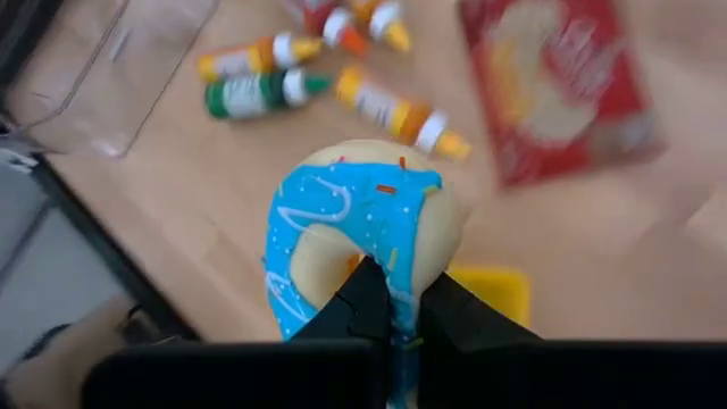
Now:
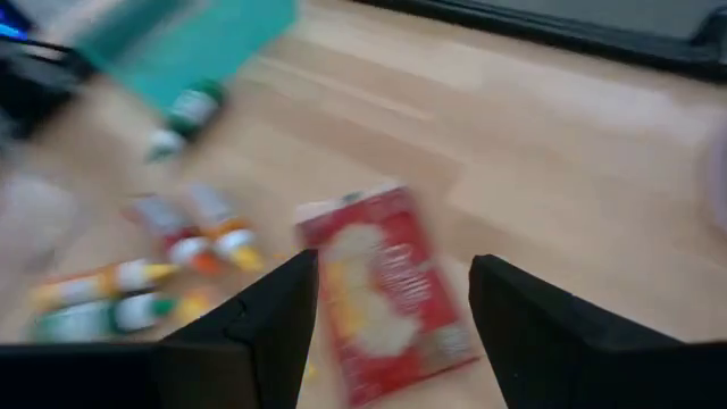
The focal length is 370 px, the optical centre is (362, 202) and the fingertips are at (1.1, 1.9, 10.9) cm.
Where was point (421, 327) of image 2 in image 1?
[596, 115]
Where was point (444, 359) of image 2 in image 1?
[618, 151]
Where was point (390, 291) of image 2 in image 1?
[563, 73]
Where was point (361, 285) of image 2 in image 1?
[529, 67]
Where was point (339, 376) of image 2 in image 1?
[492, 159]
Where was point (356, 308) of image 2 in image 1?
[520, 92]
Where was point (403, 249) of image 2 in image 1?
[586, 26]
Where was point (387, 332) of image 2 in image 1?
[554, 118]
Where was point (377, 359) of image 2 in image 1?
[540, 145]
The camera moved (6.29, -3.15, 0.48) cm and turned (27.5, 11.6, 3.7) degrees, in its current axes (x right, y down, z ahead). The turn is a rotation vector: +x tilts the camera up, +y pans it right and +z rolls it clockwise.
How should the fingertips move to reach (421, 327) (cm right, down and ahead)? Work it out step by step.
Same point in image 1: (596, 115)
Lens distortion: small
Without the rotation = (596, 115) rotated by (-27.5, -11.6, -3.7) degrees = (501, 285)
Parallax in x = 501 - 421 = 80 px
Pixels from centre = 501 - 362 = 139 px
Depth = (focal length * move right - pixels from centre * move ahead) / parallax = (370 * 6.29 - 139 * 0.48) / 80 = (2327.3 - 66.72) / 80 = 2260.58 / 80 = 28.3 cm
Right of the camera = (x - centre x) * depth / focal length = (421 - 362) * 28.3 / 370 = 4.5 cm
Down from the camera = (y - centre y) * depth / focal length = (327 - 202) * 28.3 / 370 = 9.6 cm
Offset = (right, down, depth) - fingertips = (4.5, 9.6, 28.3) - (1.1, 1.9, 10.9) = (3.4, 7.7, 17.4) cm
If I closed now, would that point be between the fingertips? no
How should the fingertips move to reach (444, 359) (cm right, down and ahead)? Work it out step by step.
Same point in image 1: (618, 151)
Lens distortion: small
Without the rotation = (618, 151) rotated by (-27.5, -11.6, -3.7) degrees = (529, 317)
Parallax in x = 529 - 444 = 85 px
Pixels from centre = 529 - 362 = 167 px
Depth = (focal length * move right - pixels from centre * move ahead) / parallax = (370 * 6.29 - 167 * 0.48) / 85 = (2327.3 - 80.16) / 85 = 2247.14 / 85 = 26.4 cm
Right of the camera = (x - centre x) * depth / focal length = (444 - 362) * 26.4 / 370 = 5.9 cm
Down from the camera = (y - centre y) * depth / focal length = (359 - 202) * 26.4 / 370 = 11.2 cm
Offset = (right, down, depth) - fingertips = (5.9, 11.2, 26.4) - (1.1, 1.9, 10.9) = (4.8, 9.3, 15.5) cm
If I closed now, would that point be between the fingertips? no
